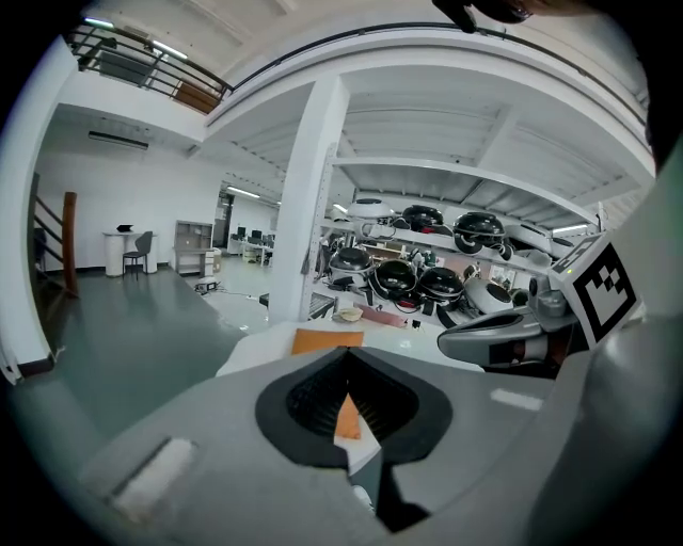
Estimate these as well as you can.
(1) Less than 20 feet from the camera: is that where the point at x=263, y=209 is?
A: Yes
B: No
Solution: A
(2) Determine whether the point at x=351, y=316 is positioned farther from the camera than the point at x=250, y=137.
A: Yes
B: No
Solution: B
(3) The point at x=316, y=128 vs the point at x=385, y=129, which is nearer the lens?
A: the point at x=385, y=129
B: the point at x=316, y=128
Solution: B
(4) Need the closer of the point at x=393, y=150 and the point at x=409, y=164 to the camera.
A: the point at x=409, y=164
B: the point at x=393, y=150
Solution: A
